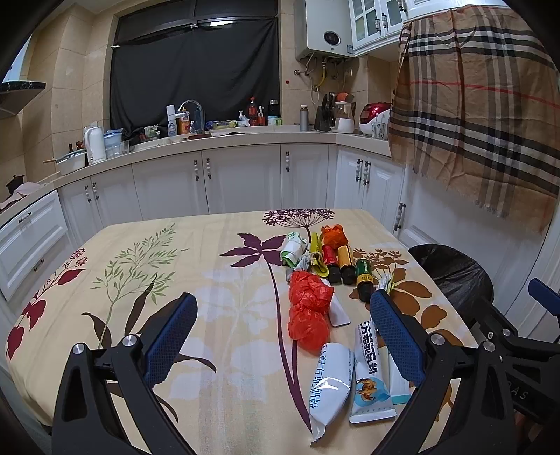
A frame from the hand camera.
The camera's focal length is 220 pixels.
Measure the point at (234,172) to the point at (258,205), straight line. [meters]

Looks like 0.25 metres.

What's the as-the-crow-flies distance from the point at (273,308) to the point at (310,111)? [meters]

Roughly 1.70 metres in a straight line.

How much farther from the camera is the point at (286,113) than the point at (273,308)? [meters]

The point at (286,113) is farther by 1.27 metres.

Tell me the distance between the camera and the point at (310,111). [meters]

Looks like 1.53 metres.

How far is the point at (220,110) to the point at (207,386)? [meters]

Close to 1.76 metres.

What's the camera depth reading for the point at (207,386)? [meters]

0.16 metres.

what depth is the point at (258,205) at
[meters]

Depth: 1.27 metres.

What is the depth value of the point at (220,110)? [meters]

It's about 1.44 metres away.

